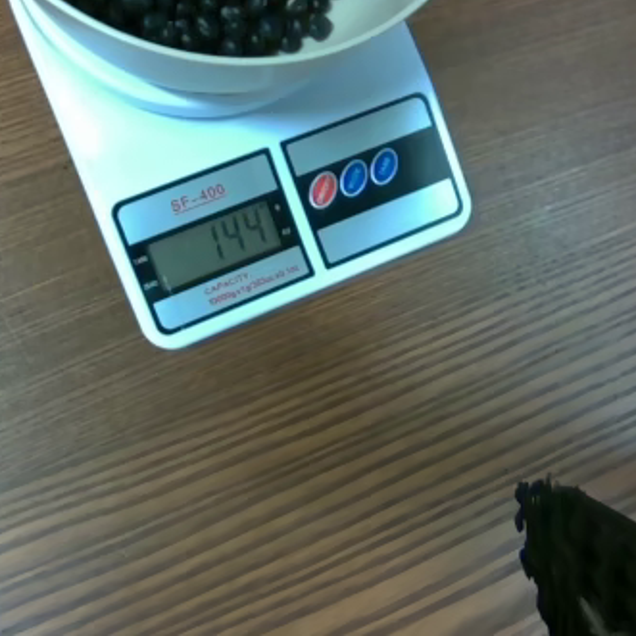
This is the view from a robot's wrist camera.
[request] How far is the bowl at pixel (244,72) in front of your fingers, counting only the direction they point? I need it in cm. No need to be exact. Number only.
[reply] 12
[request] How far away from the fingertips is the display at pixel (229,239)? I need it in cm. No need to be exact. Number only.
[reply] 17
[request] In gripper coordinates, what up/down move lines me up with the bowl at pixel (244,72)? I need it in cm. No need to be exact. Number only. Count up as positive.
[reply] 5
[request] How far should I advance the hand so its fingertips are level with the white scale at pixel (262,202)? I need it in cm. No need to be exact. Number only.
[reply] 17
